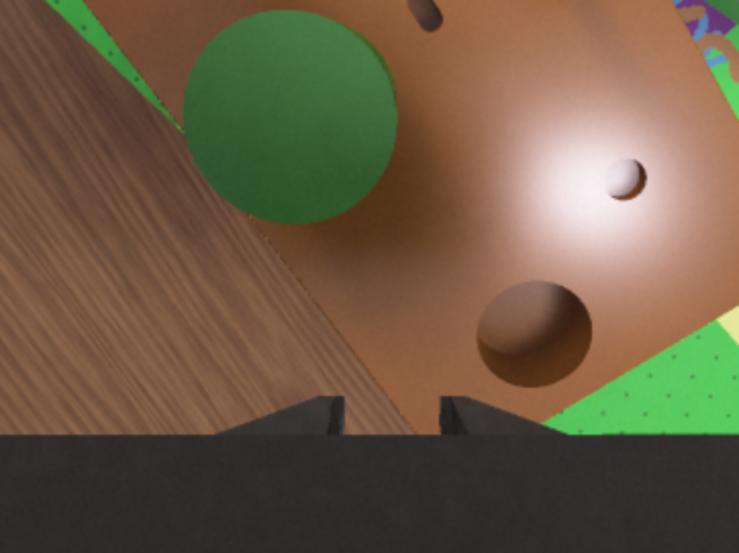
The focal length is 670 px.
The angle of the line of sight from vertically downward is 19°.
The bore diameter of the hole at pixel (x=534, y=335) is 1.1 inches.
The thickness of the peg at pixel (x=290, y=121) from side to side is 1.3 inches.
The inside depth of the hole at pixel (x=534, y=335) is 0.7 inches.
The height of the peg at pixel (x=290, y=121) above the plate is 1.6 inches.
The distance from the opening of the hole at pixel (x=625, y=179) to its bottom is 0.2 inches.
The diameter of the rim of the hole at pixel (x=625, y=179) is 0.4 inches.
